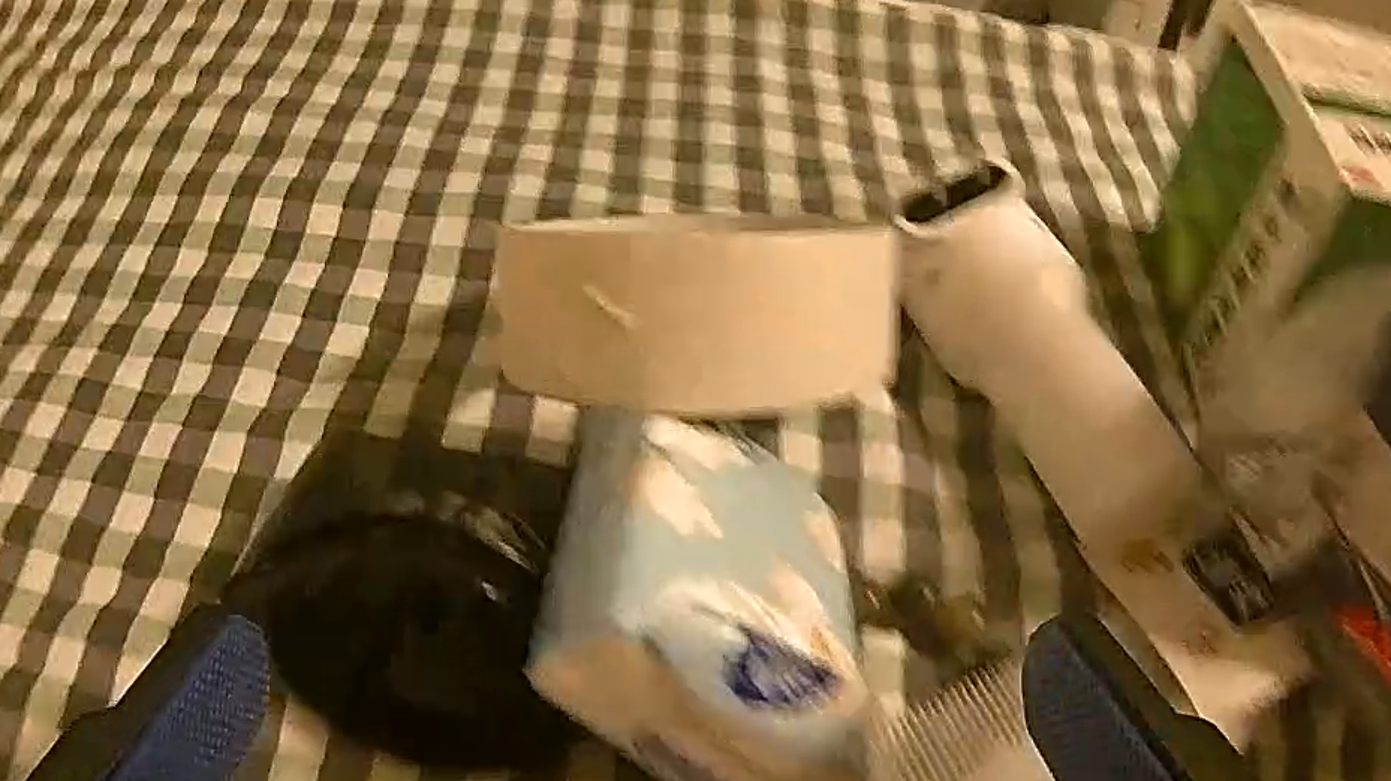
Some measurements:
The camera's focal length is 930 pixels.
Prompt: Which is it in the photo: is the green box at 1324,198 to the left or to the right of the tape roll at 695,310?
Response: Right

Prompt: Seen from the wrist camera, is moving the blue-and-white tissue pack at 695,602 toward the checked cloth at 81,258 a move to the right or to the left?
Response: Left

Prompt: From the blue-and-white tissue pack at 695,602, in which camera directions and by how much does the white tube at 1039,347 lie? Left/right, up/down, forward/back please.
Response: Right 8.2 cm; up 3.2 cm; forward 8.1 cm

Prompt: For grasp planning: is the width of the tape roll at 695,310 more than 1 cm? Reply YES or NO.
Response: YES

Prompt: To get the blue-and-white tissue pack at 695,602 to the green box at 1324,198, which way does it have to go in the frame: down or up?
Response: Up

